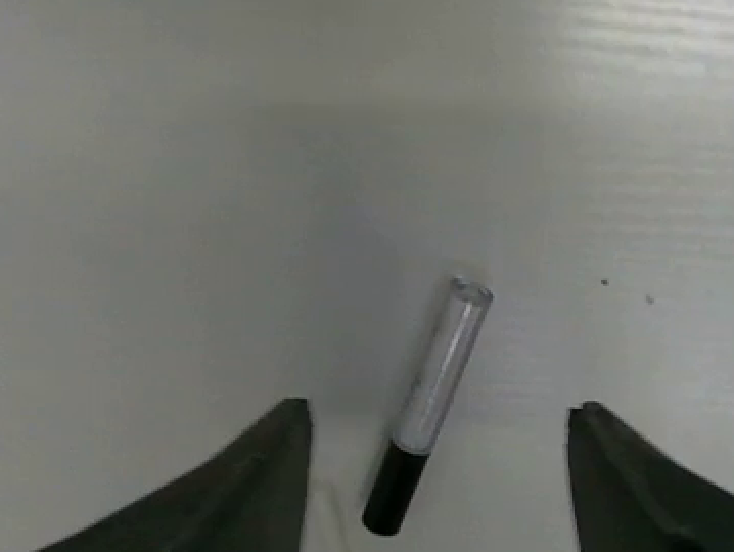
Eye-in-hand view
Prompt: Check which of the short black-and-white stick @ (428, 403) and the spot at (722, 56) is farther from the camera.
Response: short black-and-white stick @ (428, 403)

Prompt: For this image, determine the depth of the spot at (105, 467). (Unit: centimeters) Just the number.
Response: 28.8

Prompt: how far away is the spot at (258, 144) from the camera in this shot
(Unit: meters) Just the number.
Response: 0.244

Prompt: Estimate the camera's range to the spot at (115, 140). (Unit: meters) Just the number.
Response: 0.251

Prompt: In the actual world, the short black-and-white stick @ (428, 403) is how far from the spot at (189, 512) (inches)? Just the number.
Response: 6.7

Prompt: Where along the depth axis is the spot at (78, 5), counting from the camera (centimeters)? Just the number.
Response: 24.0

